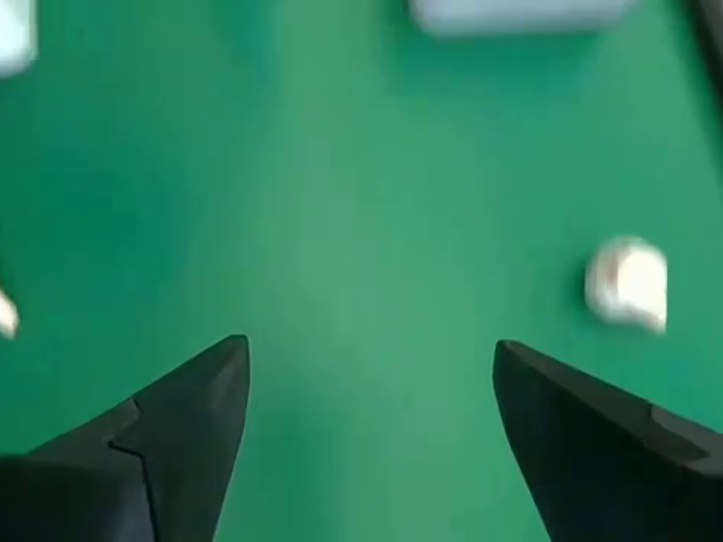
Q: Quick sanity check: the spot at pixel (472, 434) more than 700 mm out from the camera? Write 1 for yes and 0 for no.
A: 0
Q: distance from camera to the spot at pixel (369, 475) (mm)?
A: about 302 mm
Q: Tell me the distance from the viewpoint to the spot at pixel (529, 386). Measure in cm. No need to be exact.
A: about 9 cm
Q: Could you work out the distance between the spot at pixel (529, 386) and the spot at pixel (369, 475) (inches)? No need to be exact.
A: about 9 in
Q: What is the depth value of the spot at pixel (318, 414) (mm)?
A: about 307 mm
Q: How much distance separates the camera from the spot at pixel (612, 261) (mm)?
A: about 328 mm
